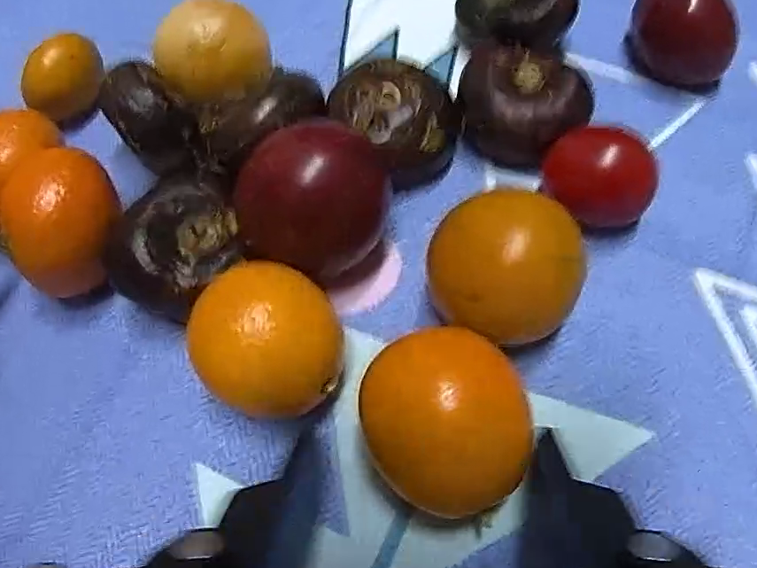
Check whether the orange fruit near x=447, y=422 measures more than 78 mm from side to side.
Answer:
No
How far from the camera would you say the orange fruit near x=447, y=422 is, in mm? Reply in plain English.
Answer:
The z-distance from the camera to the orange fruit near x=447, y=422 is 100 mm.
